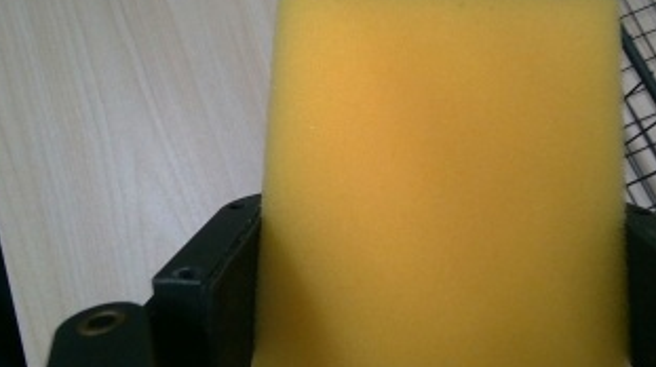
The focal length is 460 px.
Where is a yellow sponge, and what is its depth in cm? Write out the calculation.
Pixel: (439, 334)
Edge pixels: (262, 210), (621, 210)
Size in pixels = 621 - 262 = 359 px
Physical size ~ 6.6 cm
Distance from the camera = focal length * physical size / size in pixels = 460 * 6.6 / 359 = 8.5 cm
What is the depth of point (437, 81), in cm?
8.5
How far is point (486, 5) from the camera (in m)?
0.086
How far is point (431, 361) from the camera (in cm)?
8.0
